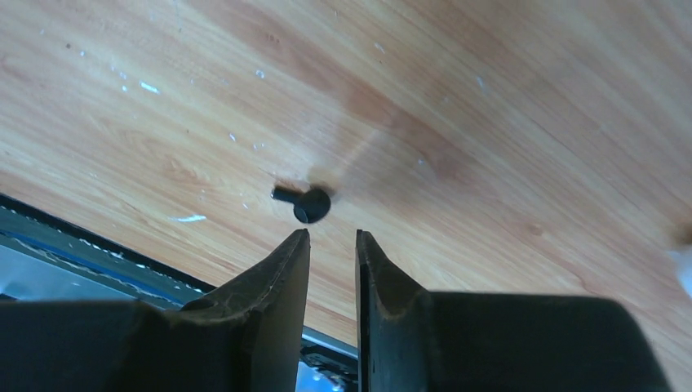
Of the two, the point at (446, 131) and the point at (339, 178), which one is farther back? Format: JSON
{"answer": "point at (339, 178)"}

The point at (467, 215) from the point at (446, 131), distance? [centimetres] Format: JSON
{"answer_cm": 5.1}

How far into the scene is the point at (467, 215), counting from the camera? [centimetres] Format: JSON
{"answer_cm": 15.9}

Camera distance of the point at (284, 161)? [centimetres] Format: JSON
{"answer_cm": 16.1}

What depth does the camera see the point at (111, 66) at? [centimetres] Format: JSON
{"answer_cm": 14.0}

